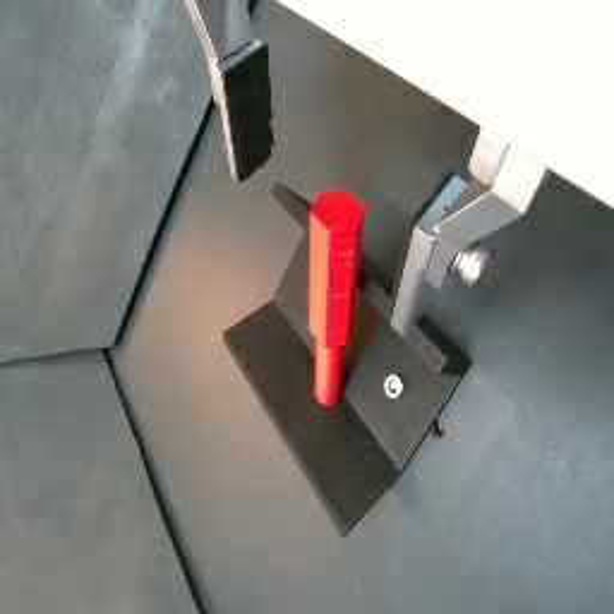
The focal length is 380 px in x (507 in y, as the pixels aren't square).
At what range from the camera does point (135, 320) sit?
0.375 metres

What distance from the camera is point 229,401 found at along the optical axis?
289 mm

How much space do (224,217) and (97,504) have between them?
21.5 centimetres

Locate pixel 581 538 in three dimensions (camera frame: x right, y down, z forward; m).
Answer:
(0.121, 0.075, 0.159)

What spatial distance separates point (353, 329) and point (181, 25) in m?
0.244

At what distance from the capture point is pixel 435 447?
197 millimetres

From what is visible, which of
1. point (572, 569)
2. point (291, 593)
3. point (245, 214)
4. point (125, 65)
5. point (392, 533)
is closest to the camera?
point (572, 569)

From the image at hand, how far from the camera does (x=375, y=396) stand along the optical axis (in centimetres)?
21.2

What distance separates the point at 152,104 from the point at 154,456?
0.773 feet

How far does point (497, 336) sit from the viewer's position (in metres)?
0.185

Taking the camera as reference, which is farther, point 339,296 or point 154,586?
point 154,586

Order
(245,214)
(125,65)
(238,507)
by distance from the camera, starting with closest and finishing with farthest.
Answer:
1. (238,507)
2. (245,214)
3. (125,65)

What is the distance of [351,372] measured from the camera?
8.75 inches

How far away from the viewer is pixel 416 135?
0.718ft

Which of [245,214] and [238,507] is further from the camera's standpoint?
[245,214]

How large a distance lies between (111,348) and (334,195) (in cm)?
33.1

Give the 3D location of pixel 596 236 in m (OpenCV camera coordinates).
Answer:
(0.132, -0.024, 0.165)

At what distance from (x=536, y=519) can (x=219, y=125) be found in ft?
0.998

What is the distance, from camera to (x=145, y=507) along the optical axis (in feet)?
1.044

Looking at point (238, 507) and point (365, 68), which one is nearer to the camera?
point (365, 68)

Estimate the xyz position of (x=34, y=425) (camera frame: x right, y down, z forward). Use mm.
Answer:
(-254, 86, 354)

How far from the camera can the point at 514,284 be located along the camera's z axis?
0.598 ft

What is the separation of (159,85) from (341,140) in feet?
0.578
